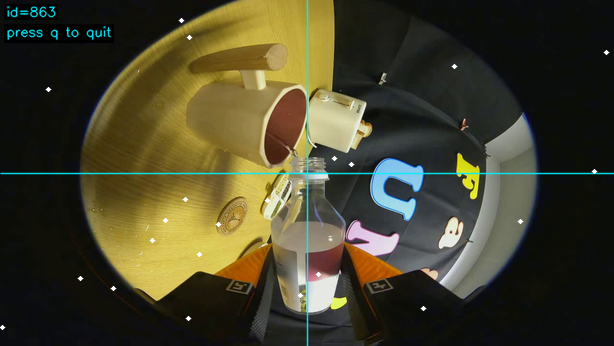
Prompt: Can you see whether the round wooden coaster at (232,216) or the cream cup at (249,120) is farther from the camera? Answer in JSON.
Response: {"answer": "round wooden coaster"}

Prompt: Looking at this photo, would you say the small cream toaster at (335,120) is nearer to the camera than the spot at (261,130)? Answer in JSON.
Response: {"answer": false}

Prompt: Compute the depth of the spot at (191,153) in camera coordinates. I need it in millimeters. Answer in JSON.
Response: {"answer_mm": 136}

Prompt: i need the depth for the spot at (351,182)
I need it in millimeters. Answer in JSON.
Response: {"answer_mm": 741}

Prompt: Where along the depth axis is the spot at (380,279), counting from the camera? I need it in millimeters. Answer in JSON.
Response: {"answer_mm": 71}

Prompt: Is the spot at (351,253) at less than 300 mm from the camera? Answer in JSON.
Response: {"answer": true}

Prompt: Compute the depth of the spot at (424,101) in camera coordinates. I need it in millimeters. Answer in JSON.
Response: {"answer_mm": 777}

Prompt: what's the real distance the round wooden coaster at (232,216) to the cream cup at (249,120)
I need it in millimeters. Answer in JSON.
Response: {"answer_mm": 244}

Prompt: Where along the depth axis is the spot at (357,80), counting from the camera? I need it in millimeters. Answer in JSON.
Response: {"answer_mm": 838}

